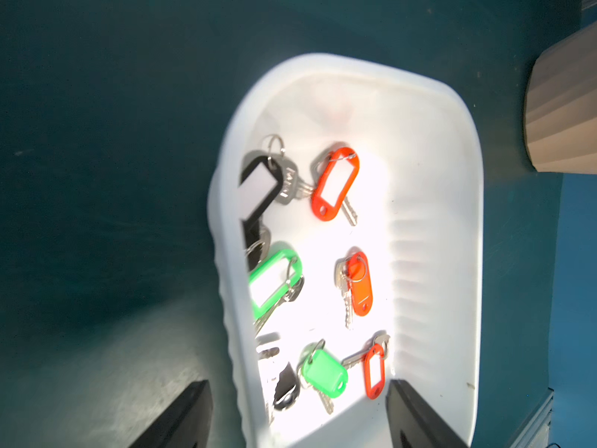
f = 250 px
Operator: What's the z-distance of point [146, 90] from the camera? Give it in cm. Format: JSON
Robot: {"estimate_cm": 11.6}
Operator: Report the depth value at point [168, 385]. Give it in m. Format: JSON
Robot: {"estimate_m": 0.126}
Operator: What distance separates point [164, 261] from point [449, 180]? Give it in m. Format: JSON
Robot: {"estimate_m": 0.161}
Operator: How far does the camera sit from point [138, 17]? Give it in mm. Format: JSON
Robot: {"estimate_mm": 113}
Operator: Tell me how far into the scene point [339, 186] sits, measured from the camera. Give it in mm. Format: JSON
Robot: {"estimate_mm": 164}
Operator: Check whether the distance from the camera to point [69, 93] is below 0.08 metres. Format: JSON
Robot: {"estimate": false}
